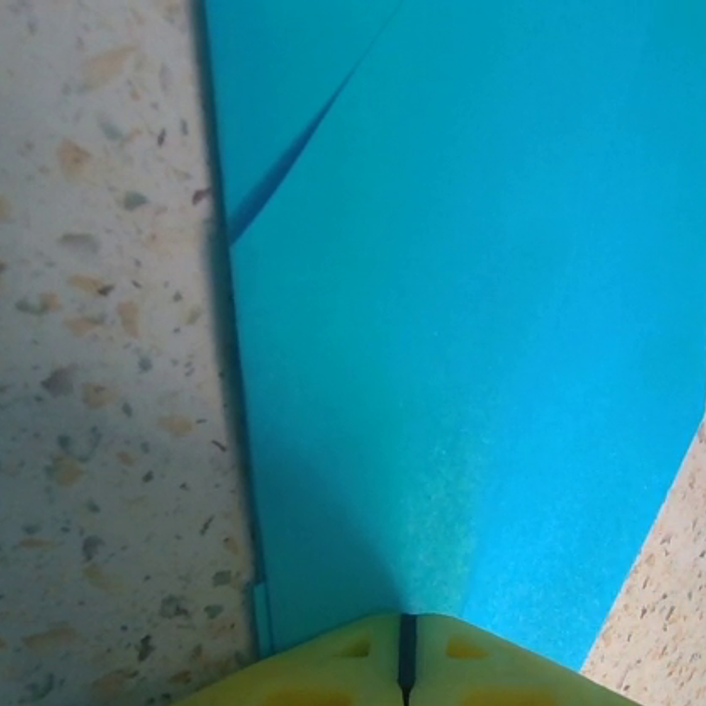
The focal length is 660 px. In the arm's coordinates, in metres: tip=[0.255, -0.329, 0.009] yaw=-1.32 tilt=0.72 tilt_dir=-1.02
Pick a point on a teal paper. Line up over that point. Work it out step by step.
Teal paper: pixel (469, 190)
Spot straight below the gripper: (397, 641)
Gap right in the picture ~ 0.011 m
Gap up in the picture ~ 0.061 m
Picture right, in the arm's axes = (cos(yaw), sin(yaw)) = (cos(-1.32), sin(-1.32)) = (0.248, -0.969)
Picture up, in the arm's axes = (-sin(yaw), cos(yaw)) = (0.969, 0.248)
Move = gap right * picture right + gap up * picture up = 0.011 * (0.248, -0.969) + 0.061 * (0.969, 0.248) = (0.062, 0.004) m
Target = tip + move = (0.255, -0.329) + (0.062, 0.004) = (0.317, -0.325) m
Distance to move = sqrt(0.062**2 + 0.004**2) = 0.062 m
Lined up before moving (within 0.02 m)? 0.062 >= 0.02, so no
